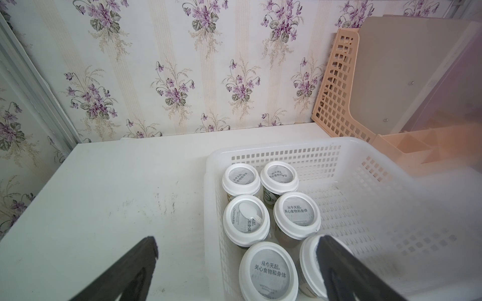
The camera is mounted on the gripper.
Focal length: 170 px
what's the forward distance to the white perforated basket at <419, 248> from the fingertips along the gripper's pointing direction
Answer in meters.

About 0.109 m.

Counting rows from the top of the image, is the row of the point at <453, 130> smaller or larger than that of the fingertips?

Smaller.

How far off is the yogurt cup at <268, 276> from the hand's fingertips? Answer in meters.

About 0.149 m.

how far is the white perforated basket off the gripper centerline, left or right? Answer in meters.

Right by 0.289 m.

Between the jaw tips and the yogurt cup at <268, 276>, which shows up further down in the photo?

The yogurt cup at <268, 276>.

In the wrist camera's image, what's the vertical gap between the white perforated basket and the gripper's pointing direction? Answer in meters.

Down by 0.166 m.

